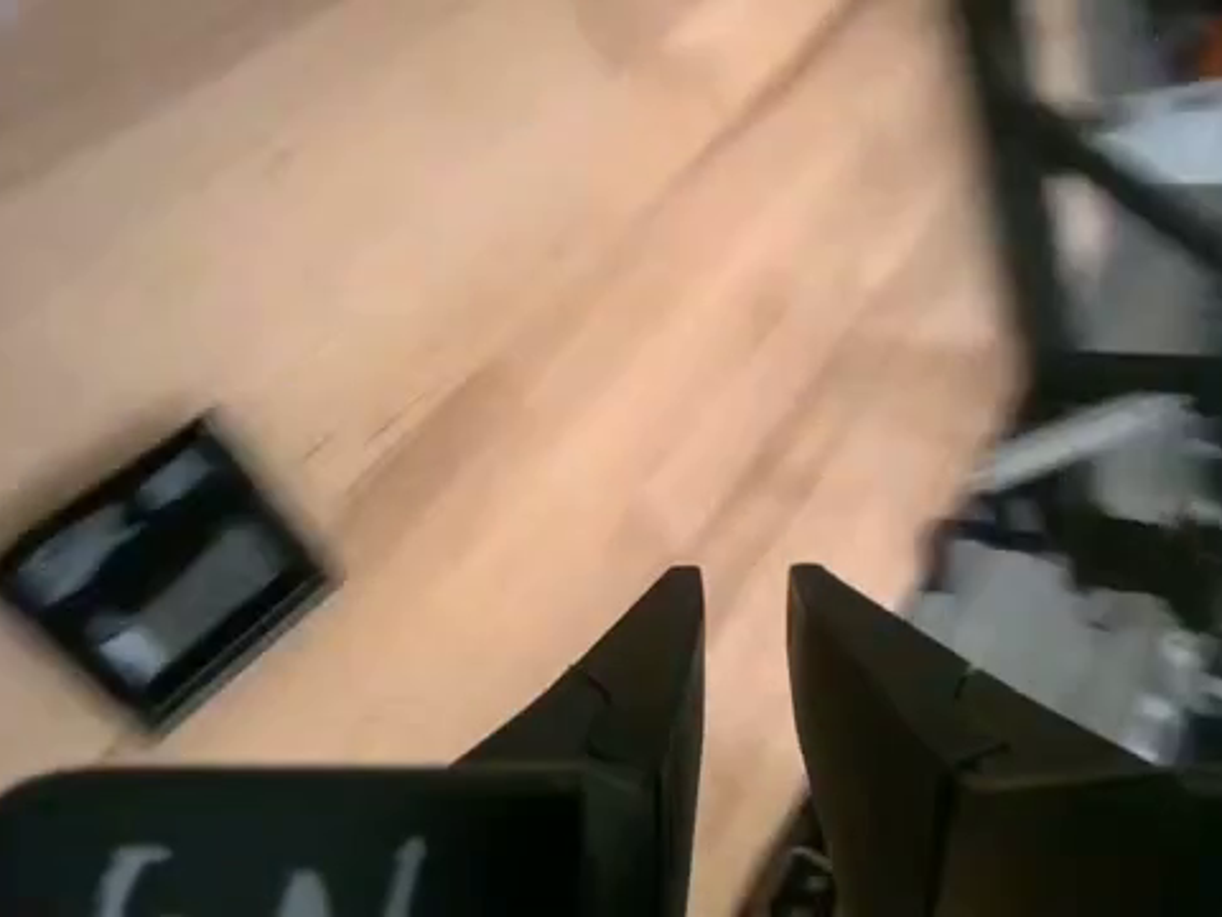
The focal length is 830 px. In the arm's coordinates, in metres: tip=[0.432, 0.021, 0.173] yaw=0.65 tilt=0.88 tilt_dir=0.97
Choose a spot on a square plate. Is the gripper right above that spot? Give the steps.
Square plate: pixel (156, 566)
Where the gripper would land: (247, 496)
Error right in the image ≈ -0.021 m
Error up in the image ≈ -0.015 m
Image right, in the arm's axes = (cos(yaw), sin(yaw)) = (cos(0.65), sin(0.65)) = (0.796, 0.605)
Image up, in the arm's axes = (-sin(yaw), cos(yaw)) = (-0.605, 0.796)
Move = error right · image right + error up · image up = -0.021 · (0.796, 0.605) + (-0.015) · (-0.605, 0.796) = (-0.008, -0.025) m
New position = tip + move = (0.432, 0.021) + (-0.008, -0.025) = (0.424, -0.004) m
Distance to move = √((-0.008)² + (-0.025)²) = 0.026 m
Lined up (within 0.02 m)? 0.026 ≥ 0.02, so no
